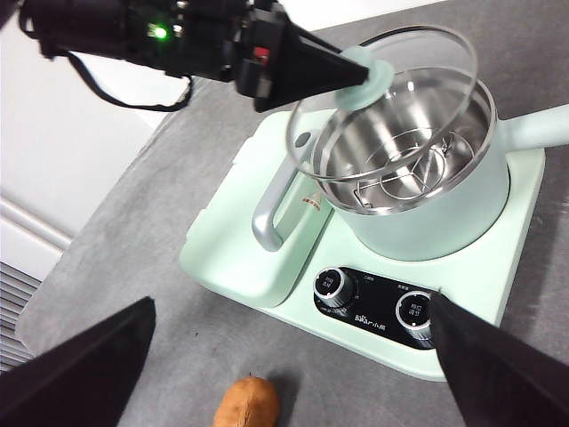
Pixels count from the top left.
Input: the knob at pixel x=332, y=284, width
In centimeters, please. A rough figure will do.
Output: approximately 4 centimeters
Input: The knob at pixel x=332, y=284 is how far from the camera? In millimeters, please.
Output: approximately 368 millimeters
